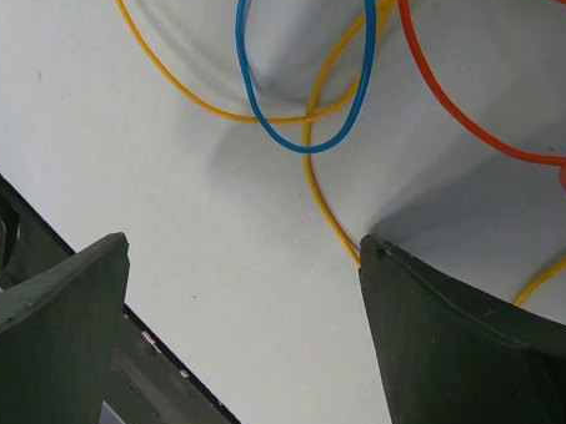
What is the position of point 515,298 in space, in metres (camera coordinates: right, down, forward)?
(0.062, 0.023, 0.136)

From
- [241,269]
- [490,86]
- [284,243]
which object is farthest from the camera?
[241,269]

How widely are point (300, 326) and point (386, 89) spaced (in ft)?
0.34

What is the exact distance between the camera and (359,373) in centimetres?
18.7

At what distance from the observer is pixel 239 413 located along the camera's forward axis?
10.10 inches

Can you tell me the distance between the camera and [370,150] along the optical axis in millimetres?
135

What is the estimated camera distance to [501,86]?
11.0 centimetres

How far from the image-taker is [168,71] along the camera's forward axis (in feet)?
0.49

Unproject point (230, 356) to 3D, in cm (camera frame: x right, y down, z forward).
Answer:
(-2.5, 6.8, 23.2)

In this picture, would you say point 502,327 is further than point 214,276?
No

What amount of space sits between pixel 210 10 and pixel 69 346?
0.320ft

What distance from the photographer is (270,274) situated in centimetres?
18.5

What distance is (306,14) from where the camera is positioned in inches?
4.87

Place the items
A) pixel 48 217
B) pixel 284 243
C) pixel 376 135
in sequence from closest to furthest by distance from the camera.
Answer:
pixel 376 135 < pixel 284 243 < pixel 48 217

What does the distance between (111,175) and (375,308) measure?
0.427 ft

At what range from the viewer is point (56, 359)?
9.3 centimetres

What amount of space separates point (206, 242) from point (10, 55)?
0.397 ft

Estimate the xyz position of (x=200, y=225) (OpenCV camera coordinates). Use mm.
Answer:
(-33, 5, 192)

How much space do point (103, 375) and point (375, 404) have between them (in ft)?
0.36

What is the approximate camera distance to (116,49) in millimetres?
167

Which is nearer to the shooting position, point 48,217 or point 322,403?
point 322,403

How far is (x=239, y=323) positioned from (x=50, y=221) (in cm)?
12.8

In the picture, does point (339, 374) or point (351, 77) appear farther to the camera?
point (339, 374)
